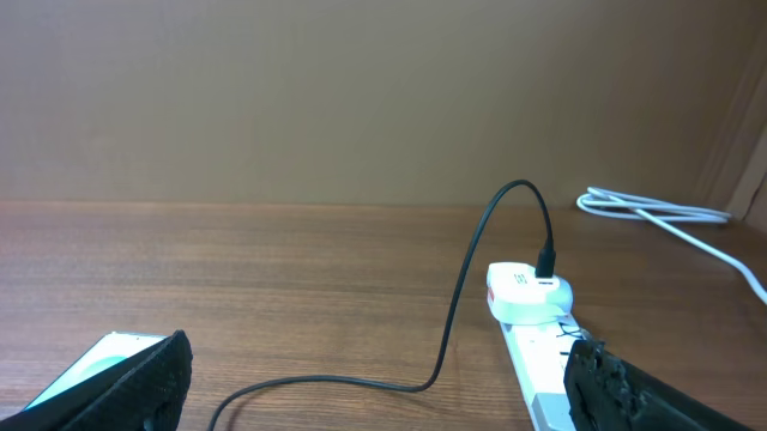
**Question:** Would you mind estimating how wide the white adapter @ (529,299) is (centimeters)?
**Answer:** Around 7.1 centimetres, I'd say.

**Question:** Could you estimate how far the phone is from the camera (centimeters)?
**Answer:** Close to 34.6 centimetres.

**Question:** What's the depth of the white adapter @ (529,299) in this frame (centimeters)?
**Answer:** 33.7 centimetres, roughly.

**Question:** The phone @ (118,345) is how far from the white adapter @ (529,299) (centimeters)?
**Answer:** Straight line: 36.7 centimetres.

